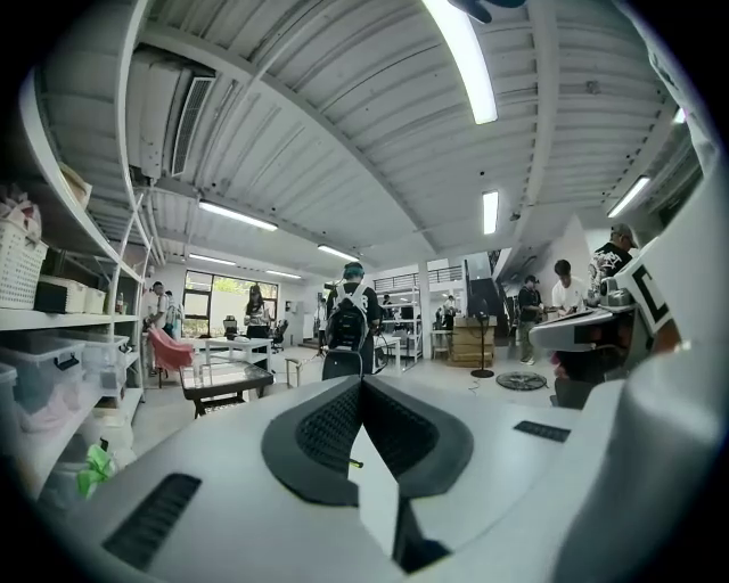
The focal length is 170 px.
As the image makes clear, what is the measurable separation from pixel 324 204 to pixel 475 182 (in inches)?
94.75

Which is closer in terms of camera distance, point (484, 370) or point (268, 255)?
point (484, 370)

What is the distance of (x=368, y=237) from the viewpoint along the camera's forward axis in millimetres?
3910

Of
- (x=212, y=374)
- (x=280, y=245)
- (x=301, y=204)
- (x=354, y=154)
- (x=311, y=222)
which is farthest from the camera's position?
(x=280, y=245)

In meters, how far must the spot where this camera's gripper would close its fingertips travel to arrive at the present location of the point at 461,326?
3.990

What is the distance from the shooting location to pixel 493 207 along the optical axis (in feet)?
6.456

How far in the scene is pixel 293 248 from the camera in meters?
4.233

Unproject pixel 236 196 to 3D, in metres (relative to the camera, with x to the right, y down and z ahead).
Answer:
(-1.998, -1.552, 2.140)

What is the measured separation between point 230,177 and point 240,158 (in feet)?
1.320

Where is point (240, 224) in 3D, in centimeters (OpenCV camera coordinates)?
(-246.6, -141.0, 291.9)

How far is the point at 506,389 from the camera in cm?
185.3

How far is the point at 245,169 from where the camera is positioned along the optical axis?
1688 millimetres

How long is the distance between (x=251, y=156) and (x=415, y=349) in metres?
4.831

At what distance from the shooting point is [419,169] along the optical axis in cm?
190.2

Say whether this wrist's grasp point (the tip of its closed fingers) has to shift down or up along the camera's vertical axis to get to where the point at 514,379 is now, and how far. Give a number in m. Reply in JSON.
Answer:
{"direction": "down", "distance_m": 1.310}

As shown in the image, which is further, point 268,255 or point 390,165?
point 268,255

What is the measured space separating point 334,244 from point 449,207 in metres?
2.692

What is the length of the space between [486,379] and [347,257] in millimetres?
3841

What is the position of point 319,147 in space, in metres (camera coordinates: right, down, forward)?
(-0.490, -1.670, 1.570)

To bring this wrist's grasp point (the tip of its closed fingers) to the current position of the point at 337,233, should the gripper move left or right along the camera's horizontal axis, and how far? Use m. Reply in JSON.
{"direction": "left", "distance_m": 0.572}

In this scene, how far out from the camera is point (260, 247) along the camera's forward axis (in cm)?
400.7

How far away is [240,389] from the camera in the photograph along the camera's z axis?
0.942 meters

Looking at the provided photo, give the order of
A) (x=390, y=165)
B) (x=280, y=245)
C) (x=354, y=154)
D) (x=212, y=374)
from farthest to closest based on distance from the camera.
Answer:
(x=280, y=245) → (x=390, y=165) → (x=354, y=154) → (x=212, y=374)

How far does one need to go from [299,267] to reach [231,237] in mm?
2310

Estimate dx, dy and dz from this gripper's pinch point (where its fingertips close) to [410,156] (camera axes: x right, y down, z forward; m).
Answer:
(0.569, -1.721, 1.600)

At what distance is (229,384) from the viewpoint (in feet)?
2.932
